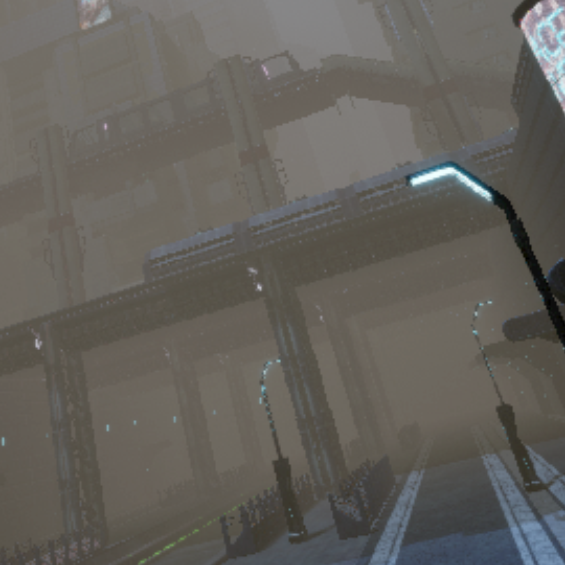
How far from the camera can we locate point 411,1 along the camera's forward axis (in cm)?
4753

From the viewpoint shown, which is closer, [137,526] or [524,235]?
[524,235]

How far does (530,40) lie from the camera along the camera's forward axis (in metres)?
21.9

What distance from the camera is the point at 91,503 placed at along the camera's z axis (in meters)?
39.4

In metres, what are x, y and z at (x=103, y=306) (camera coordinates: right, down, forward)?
(-10.21, 1.10, 38.20)

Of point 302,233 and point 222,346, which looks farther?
point 222,346

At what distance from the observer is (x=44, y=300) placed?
69927 mm

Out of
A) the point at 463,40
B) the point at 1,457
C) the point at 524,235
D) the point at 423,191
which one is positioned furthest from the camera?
the point at 463,40

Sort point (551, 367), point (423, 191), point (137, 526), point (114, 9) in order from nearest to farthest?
point (423, 191), point (551, 367), point (137, 526), point (114, 9)

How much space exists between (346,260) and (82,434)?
734 inches

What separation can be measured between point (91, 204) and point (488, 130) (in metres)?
37.0

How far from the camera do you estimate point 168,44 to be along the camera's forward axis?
2799 inches

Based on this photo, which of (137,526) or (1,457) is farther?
(1,457)

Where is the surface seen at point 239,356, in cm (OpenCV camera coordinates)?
(-478, 687, 7266)

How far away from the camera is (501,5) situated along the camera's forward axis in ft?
200

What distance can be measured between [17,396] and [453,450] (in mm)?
34361

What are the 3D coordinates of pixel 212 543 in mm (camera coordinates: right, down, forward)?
(-3985, 13036, 39040)

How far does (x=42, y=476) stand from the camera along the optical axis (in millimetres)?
58112

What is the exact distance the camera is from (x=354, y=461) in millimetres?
53851

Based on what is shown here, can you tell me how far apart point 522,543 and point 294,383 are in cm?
1930

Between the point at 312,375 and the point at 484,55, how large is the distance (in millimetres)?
38062

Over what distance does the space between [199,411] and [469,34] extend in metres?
42.1

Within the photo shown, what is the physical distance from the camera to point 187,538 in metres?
42.0
